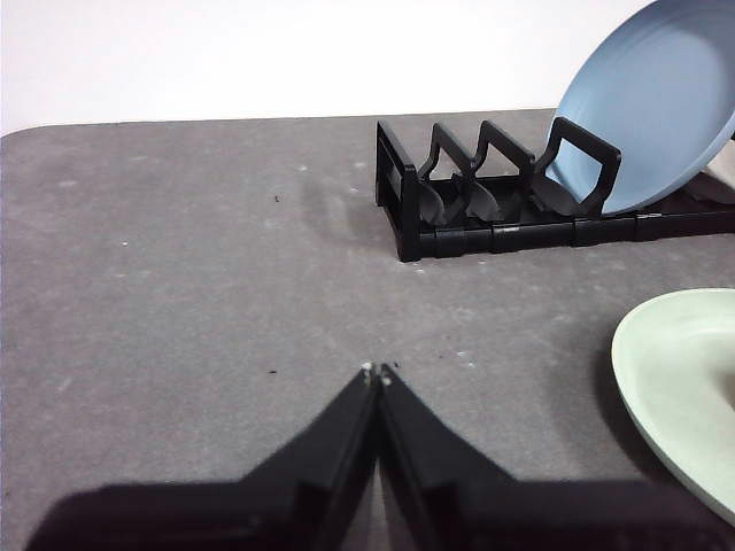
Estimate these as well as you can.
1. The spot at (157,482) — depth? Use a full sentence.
From where the picture was taken, the spot at (157,482) is about 23.9 centimetres away.
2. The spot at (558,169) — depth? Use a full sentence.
From where the picture was taken, the spot at (558,169) is about 51.5 centimetres away.
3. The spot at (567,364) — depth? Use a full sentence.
From where the picture was taken, the spot at (567,364) is about 31.3 centimetres away.
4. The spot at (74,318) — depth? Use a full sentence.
From where the picture was taken, the spot at (74,318) is about 34.0 centimetres away.
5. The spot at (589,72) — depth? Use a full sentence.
From where the picture was taken, the spot at (589,72) is about 51.4 centimetres away.
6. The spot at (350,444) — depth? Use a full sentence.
From where the picture was taken, the spot at (350,444) is about 8.9 centimetres away.
